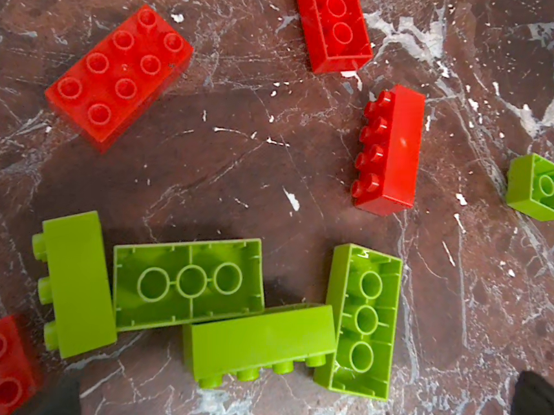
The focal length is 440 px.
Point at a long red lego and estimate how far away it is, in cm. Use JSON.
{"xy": [110, 87], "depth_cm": 20.1}
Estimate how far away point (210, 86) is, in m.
0.239
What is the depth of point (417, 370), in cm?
24.3
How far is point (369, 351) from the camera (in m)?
0.213
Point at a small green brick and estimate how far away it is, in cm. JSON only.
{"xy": [536, 195], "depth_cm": 28.6}
